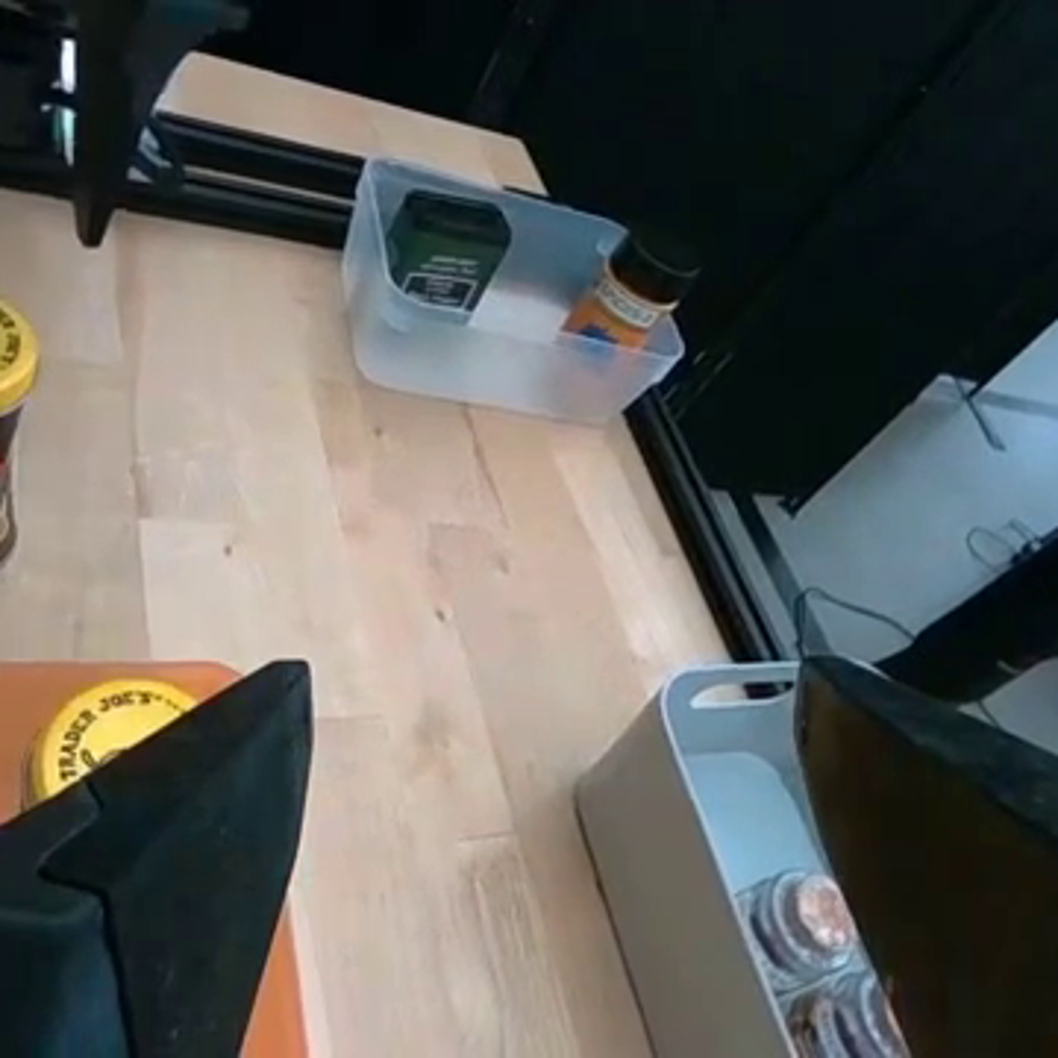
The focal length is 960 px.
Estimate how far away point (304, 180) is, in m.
0.596
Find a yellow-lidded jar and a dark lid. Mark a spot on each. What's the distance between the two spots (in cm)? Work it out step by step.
Yellow-lidded jar: at (119, 709), depth ≈ 24.0 cm
Dark lid: at (653, 263), depth ≈ 50.4 cm
Gap in the image plane ≈ 26.5 cm
Depth gap = 50.4 − 24.0 = 26.4 cm
Total distance = √(gap in the image plane² + depth gap²) = √(26.5² + 26.4²) = 37.4 cm
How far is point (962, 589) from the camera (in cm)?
226.4
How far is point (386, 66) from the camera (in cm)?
122.5
